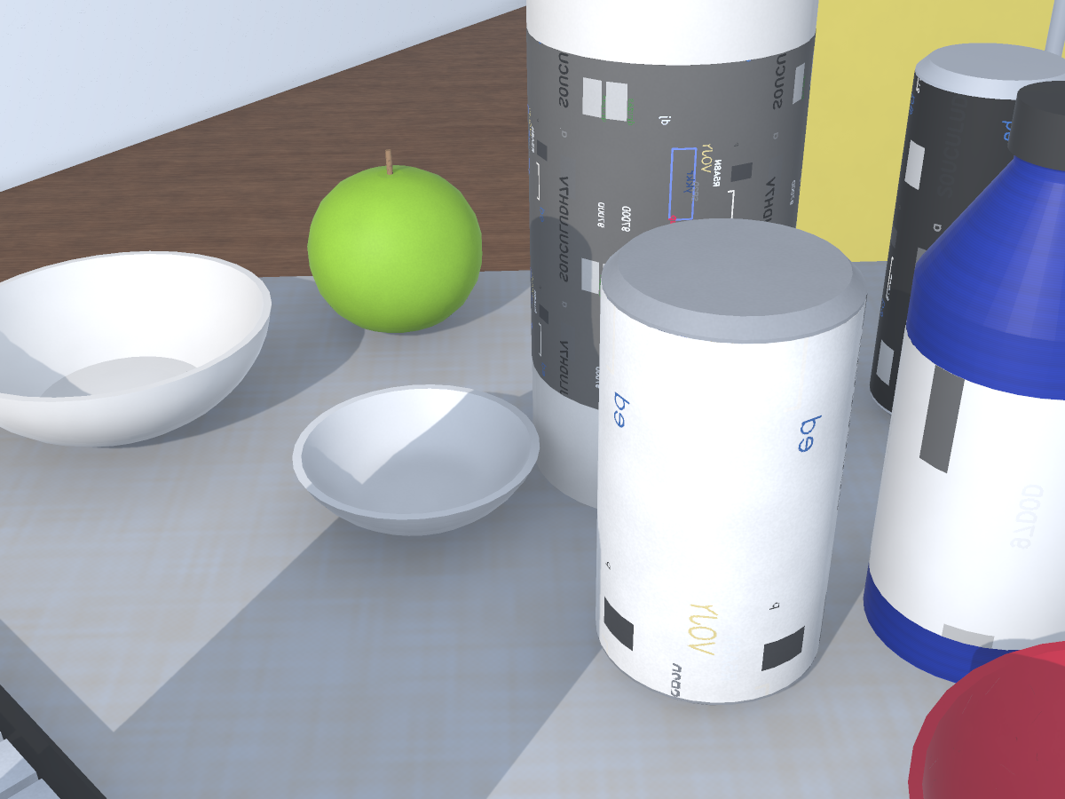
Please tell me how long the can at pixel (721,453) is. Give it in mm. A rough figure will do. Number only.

132

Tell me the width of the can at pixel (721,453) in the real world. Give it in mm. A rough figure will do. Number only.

63

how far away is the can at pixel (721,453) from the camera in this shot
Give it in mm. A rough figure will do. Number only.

302

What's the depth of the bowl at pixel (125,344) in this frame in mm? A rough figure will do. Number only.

522

